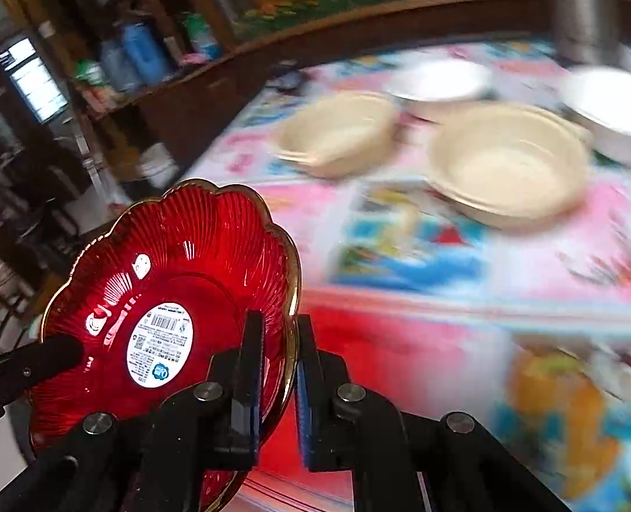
What distance separates the spot at pixel (396, 19) from the camera? (in millimeters) Tell me briefly.

Around 1056 mm.

How much further from the lens than the spot at pixel (44, 438) is the spot at pixel (441, 73)? (in millimeters) Tell me briefly.

291 mm, approximately.

I'd like the distance from the camera to the spot at pixel (208, 74). (in millimeters) Answer in a sentence.

That's 1393 mm.

